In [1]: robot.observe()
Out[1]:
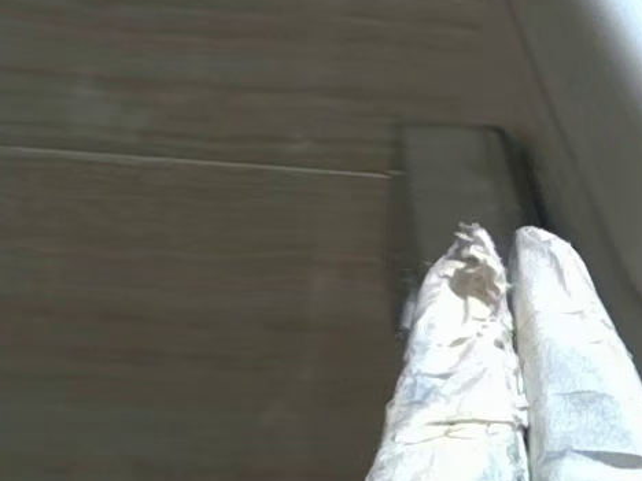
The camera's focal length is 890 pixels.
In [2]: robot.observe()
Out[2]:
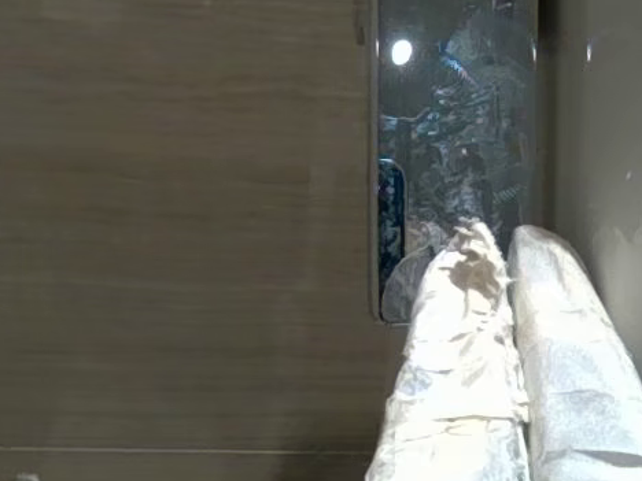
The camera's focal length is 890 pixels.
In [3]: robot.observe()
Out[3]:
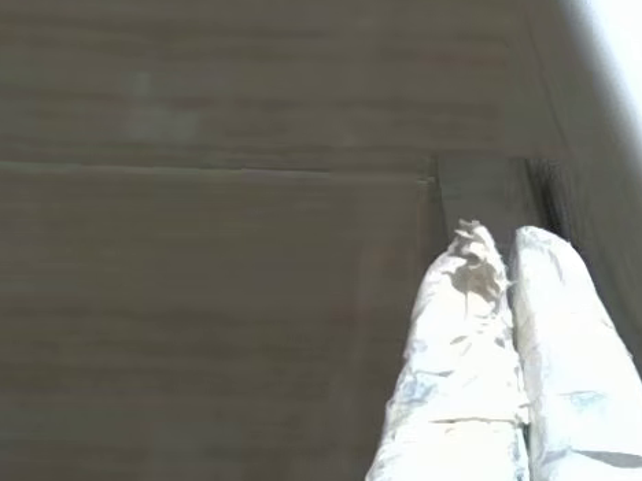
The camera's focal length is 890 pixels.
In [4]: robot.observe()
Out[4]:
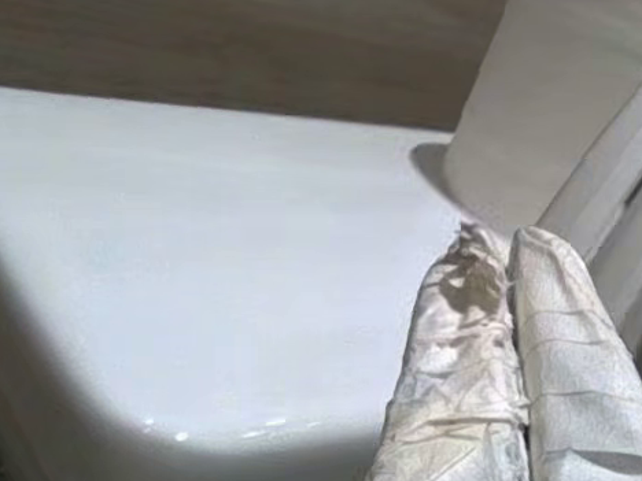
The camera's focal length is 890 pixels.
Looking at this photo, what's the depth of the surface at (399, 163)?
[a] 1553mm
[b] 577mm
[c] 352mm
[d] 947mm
[c] 352mm
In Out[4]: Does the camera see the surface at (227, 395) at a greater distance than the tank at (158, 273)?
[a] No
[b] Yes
[a] No
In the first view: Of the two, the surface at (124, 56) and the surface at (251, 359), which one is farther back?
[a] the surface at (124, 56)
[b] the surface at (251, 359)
[b] the surface at (251, 359)
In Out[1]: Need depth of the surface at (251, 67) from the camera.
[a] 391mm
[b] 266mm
[a] 391mm
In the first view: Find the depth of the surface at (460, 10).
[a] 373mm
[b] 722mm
[a] 373mm
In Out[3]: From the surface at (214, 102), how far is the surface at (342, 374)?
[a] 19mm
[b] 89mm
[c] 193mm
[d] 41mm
[c] 193mm
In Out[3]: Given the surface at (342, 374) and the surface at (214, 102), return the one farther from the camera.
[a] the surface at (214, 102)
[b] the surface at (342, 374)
[b] the surface at (342, 374)
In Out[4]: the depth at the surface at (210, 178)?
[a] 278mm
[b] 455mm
[a] 278mm
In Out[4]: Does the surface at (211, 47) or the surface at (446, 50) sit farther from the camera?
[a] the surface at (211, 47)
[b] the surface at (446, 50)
[b] the surface at (446, 50)
